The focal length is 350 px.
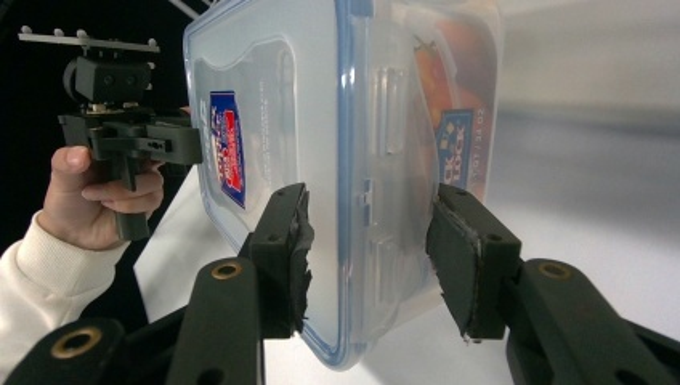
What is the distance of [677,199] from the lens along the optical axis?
127mm

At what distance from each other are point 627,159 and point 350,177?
0.132 meters

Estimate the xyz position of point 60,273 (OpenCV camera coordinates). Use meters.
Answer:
(-0.243, 0.071, 0.301)

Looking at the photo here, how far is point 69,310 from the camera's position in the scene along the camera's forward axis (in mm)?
318

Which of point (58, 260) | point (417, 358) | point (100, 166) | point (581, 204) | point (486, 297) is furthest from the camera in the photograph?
point (58, 260)

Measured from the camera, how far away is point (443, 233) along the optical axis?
0.284ft

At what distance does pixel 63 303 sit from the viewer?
31.1 centimetres

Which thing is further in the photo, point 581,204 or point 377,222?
point 581,204

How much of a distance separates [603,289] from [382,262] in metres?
0.101

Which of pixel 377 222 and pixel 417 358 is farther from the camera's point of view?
pixel 417 358

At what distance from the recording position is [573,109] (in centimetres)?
15.8

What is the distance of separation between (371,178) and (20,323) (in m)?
0.380

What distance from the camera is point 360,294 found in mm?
87

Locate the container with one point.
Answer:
(321, 121)

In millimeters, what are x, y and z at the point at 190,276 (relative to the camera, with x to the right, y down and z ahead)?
(-159, 90, 371)

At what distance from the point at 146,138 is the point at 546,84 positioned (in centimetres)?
23.3

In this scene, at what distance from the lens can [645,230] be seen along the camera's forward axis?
0.130m

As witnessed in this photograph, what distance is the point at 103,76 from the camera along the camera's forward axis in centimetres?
24.8
